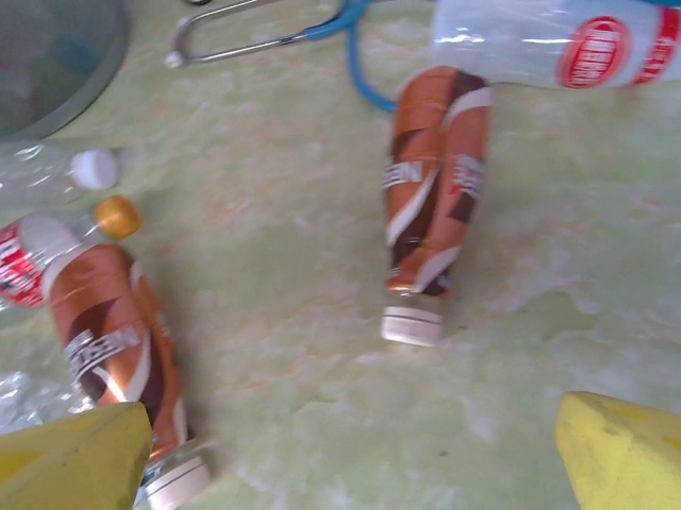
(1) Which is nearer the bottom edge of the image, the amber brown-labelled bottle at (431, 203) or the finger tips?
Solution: the finger tips
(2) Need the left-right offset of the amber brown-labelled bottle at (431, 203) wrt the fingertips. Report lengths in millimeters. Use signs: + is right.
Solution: 47
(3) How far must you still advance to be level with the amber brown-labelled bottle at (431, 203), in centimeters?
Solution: 15.2
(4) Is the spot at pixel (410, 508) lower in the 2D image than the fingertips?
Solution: yes
